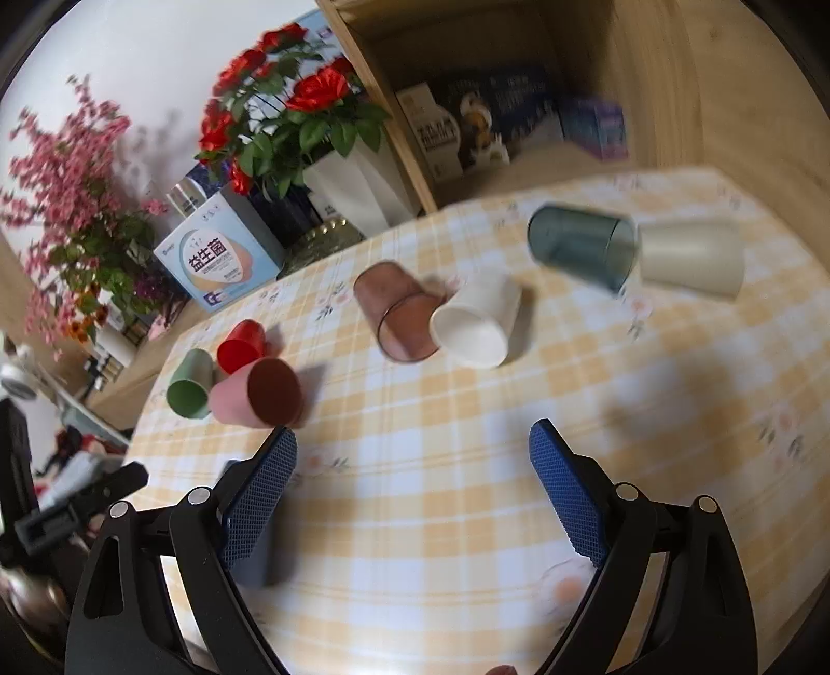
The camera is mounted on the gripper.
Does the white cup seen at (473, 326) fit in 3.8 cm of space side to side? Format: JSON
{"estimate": false}
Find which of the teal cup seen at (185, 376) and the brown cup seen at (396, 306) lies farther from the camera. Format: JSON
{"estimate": "teal cup"}
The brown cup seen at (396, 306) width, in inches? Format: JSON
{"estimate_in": 2.4}
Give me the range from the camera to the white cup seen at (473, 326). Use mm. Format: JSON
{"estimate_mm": 264}
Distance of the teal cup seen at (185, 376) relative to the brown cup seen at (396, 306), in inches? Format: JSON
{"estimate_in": 12.5}
